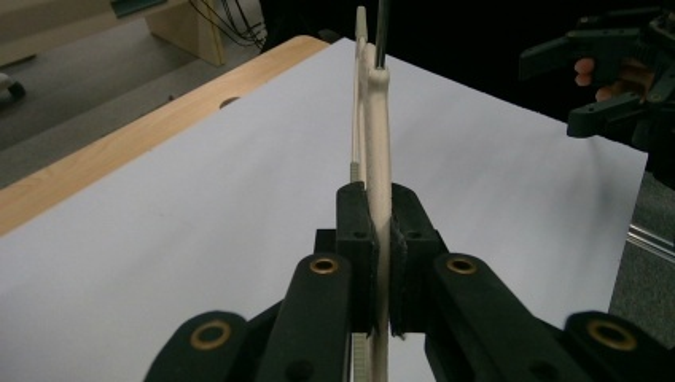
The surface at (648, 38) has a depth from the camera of 26.2 centimeters.
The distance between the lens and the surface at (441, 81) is 54.5 centimeters.
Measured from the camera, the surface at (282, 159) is 42.1 centimeters away.
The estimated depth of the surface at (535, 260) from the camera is 33.8 centimeters.
